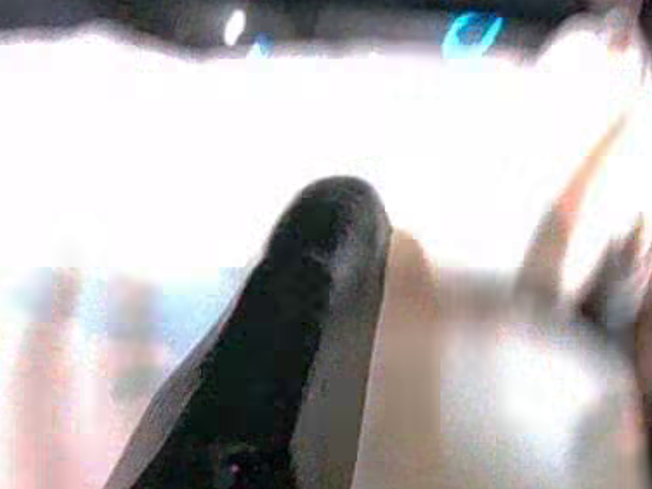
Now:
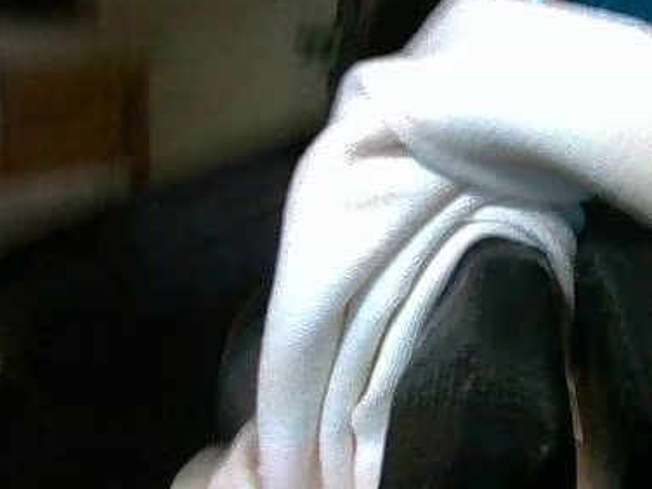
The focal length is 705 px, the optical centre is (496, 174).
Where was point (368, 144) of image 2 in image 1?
moved
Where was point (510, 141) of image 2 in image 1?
moved
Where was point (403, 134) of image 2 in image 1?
moved
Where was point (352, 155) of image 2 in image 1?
moved
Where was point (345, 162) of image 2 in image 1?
moved
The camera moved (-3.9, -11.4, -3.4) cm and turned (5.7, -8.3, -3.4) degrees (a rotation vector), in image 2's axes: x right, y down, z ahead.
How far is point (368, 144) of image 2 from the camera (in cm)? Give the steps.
Same point in image 1: it moved, so can't triangulate
Depth ≈ 8.4 cm
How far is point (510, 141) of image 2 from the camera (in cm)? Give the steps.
Same point in image 1: it moved, so can't triangulate
Depth ≈ 7.7 cm
